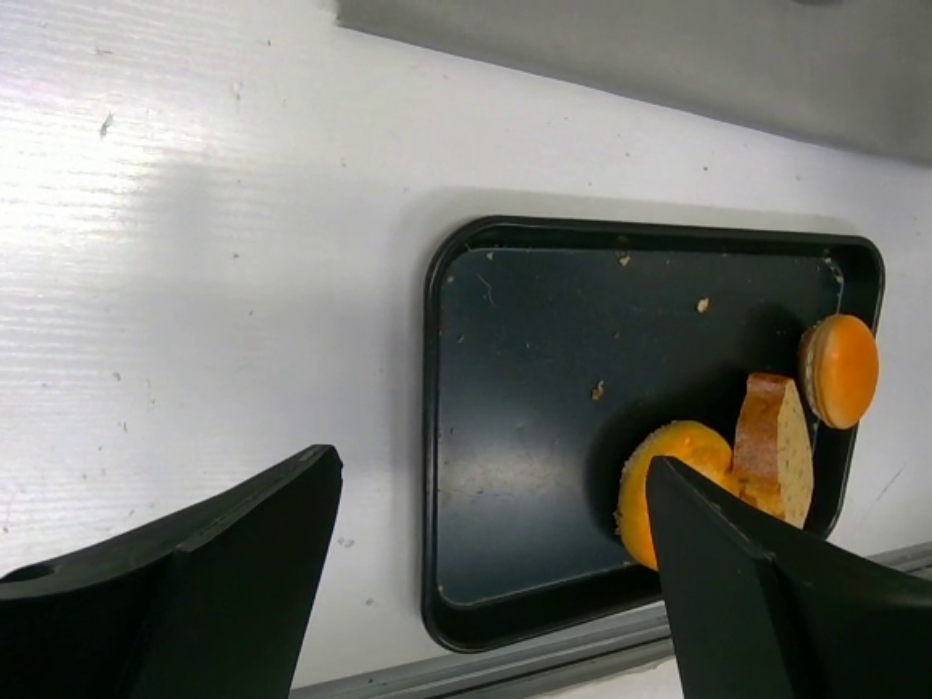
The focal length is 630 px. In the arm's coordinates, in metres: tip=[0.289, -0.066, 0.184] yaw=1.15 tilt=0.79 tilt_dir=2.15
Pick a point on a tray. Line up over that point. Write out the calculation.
Tray: pixel (438, 403)
Where the gripper would land: (329, 348)
Offset right in the image ≈ 0.051 m
Offset up in the image ≈ -0.031 m
Image right, in the arm's axes = (cos(yaw), sin(yaw)) = (cos(1.15), sin(1.15)) = (0.408, 0.913)
Image up, in the arm's axes = (-sin(yaw), cos(yaw)) = (-0.913, 0.408)
Move = offset right * image right + offset up * image up = 0.051 * (0.408, 0.913) + (-0.031) * (-0.913, 0.408) = (0.049, 0.034) m
New position = tip + move = (0.289, -0.066) + (0.049, 0.034) = (0.338, -0.032) m
Distance to move = sqrt(0.049^2 + 0.034^2) = 0.060 m
Lined up to begin with (within 0.02 m)? 0.060 >= 0.02, so no
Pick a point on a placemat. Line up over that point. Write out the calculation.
Placemat: pixel (676, 65)
Where the gripper would land: (329, 348)
Offset right in the image ≈ 0.186 m
Offset up in the image ≈ 0.141 m
Image right, in the arm's axes = (cos(yaw), sin(yaw)) = (cos(1.15), sin(1.15)) = (0.408, 0.913)
Image up, in the arm's axes = (-sin(yaw), cos(yaw)) = (-0.913, 0.408)
Move = offset right * image right + offset up * image up = 0.186 * (0.408, 0.913) + 0.141 * (-0.913, 0.408) = (-0.053, 0.227) m
New position = tip + move = (0.289, -0.066) + (-0.053, 0.227) = (0.236, 0.161) m
Distance to move = sqrt((-0.053)^2 + 0.227^2) = 0.233 m
Lined up to begin with (within 0.02 m)? 0.233 >= 0.02, so no
